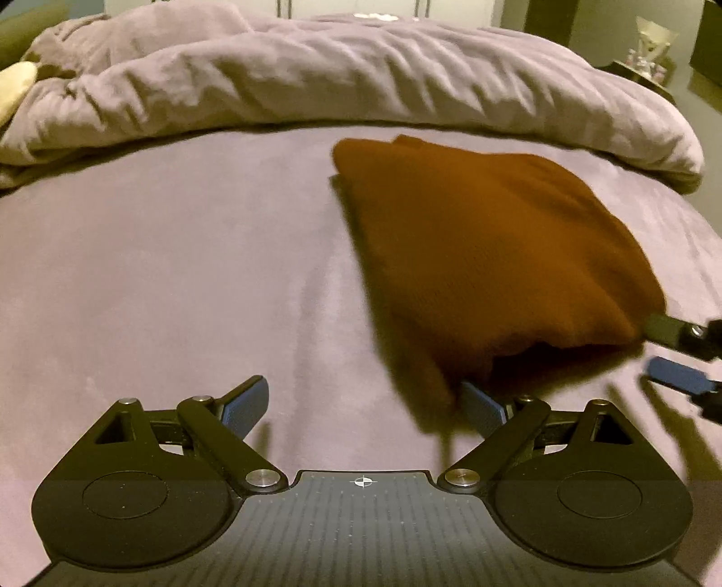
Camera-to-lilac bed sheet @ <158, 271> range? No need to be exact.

240 mm

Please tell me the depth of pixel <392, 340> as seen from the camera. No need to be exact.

204 mm

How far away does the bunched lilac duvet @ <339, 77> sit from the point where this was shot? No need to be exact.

371 mm

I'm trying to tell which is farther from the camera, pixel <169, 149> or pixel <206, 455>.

pixel <169, 149>

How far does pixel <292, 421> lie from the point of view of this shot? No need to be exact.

168 mm

